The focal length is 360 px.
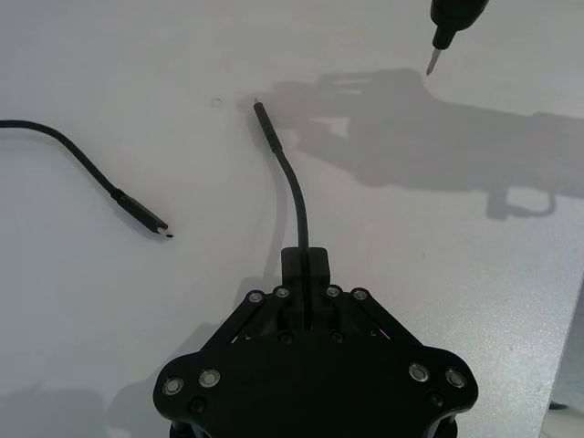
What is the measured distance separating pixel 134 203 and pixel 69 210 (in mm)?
45

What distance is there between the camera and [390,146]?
0.755ft

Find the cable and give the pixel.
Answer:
[297,196]

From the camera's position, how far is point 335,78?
25.8 centimetres

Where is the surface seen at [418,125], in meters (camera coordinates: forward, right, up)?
(0.239, 0.085, 0.063)

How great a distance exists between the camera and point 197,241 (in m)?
0.196

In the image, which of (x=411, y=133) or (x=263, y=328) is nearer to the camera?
(x=263, y=328)

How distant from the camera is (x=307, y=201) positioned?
0.209 meters

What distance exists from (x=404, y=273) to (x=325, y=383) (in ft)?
0.357

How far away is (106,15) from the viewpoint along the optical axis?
0.927 feet

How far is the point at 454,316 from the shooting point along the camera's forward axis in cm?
18.3

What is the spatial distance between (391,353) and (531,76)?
263 mm

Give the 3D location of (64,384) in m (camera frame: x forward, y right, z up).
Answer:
(0.160, -0.102, -0.074)

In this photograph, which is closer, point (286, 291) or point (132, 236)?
point (286, 291)

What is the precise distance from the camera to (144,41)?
10.67 inches

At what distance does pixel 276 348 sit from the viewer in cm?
10.9

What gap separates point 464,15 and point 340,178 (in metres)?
0.104

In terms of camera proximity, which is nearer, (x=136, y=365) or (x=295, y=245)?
(x=136, y=365)
